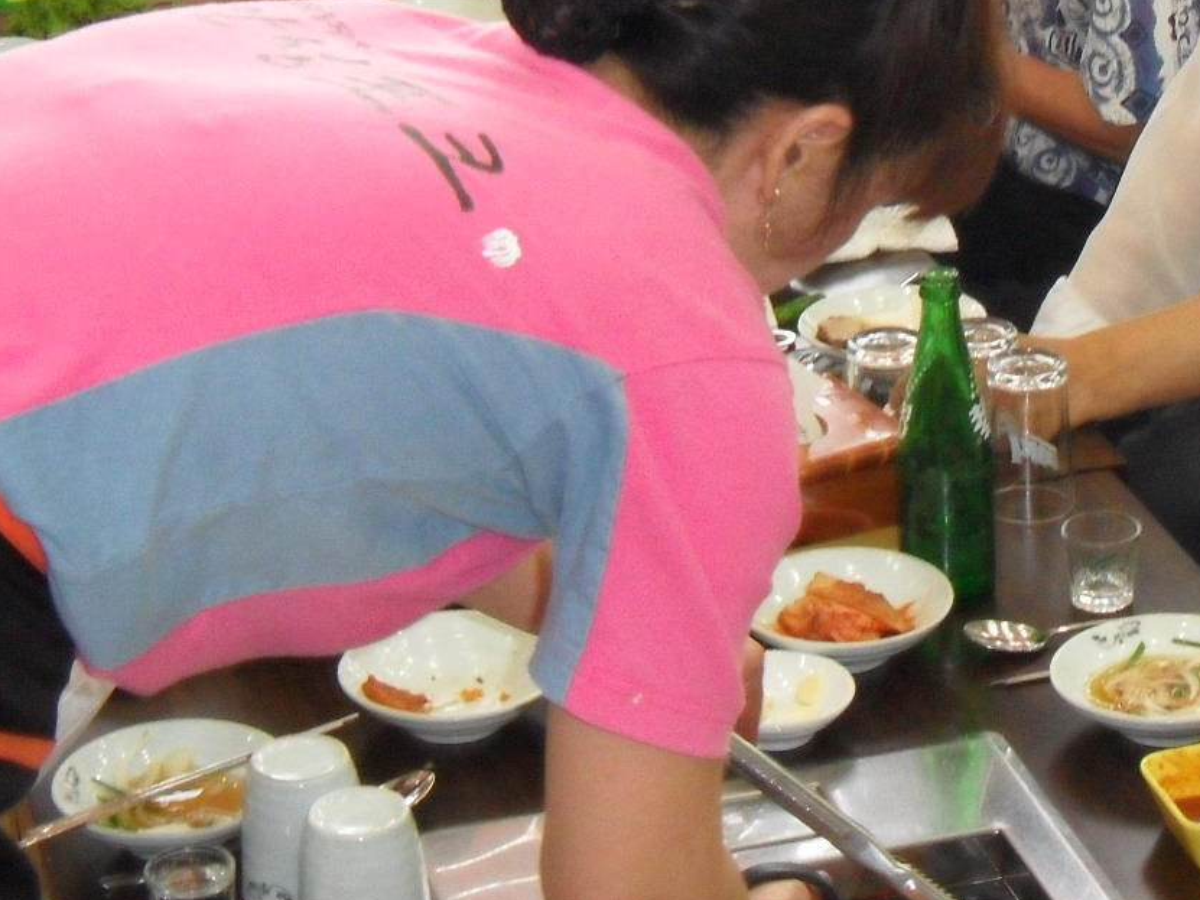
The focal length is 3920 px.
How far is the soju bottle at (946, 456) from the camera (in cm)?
262.9
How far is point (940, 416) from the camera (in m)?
2.598
